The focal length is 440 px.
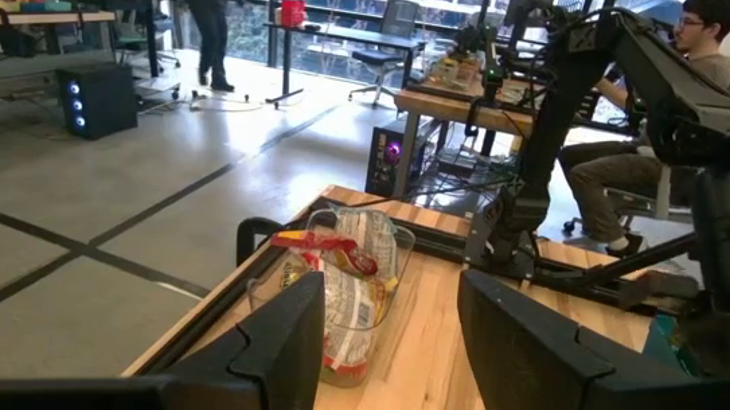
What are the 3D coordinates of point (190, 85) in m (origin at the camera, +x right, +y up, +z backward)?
(-1.891, 1.291, -4.695)

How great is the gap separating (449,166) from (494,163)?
0.351 m

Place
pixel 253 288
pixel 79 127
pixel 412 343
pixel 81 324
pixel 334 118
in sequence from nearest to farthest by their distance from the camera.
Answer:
1. pixel 412 343
2. pixel 253 288
3. pixel 81 324
4. pixel 79 127
5. pixel 334 118

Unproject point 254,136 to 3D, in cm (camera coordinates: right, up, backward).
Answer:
(-95.5, 59.1, -377.2)

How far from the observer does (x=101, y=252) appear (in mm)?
2099

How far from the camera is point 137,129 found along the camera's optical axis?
3.621 m

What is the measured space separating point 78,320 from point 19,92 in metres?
2.412

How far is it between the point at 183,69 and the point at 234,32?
30.78 inches

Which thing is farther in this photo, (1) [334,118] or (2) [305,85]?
(2) [305,85]

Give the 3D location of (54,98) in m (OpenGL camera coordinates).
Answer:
(-2.647, 0.904, -3.658)

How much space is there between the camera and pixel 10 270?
6.233 feet

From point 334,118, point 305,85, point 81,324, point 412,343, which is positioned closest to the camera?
point 412,343

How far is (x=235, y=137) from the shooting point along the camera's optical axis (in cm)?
369.0

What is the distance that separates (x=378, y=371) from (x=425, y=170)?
2.379m

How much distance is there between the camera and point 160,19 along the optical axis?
15.991ft

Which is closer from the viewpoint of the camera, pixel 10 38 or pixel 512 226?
pixel 512 226

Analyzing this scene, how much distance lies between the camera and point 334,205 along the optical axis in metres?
0.940

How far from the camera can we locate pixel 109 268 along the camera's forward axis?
2001 millimetres

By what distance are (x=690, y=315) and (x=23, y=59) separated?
3.868 metres

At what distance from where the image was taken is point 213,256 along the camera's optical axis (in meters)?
2.184

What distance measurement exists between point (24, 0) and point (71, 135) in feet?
3.080

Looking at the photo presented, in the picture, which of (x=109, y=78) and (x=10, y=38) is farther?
(x=109, y=78)

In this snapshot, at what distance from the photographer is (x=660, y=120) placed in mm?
418
